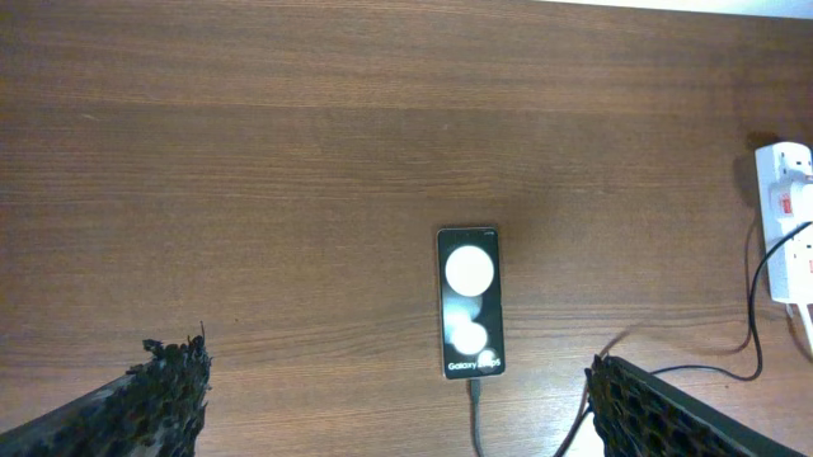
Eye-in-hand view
With respect to the gripper, is the phone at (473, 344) located on the left or on the right?
right

Tell me how much farther the gripper must advance to line up with the phone. (in m) A rough figure will do.
0.28

